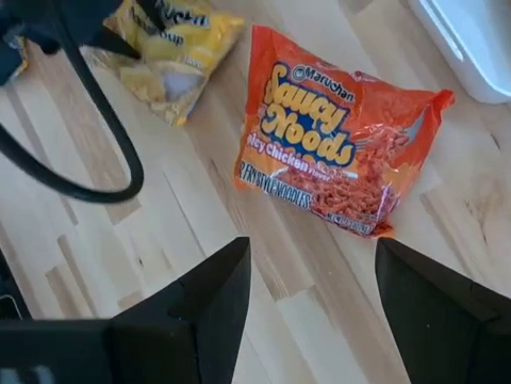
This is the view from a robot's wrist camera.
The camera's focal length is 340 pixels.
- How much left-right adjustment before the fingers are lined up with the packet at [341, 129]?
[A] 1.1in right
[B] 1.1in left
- [A]
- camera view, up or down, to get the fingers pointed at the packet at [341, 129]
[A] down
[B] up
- [B]
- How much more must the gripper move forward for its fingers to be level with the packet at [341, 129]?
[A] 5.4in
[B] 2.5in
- [A]
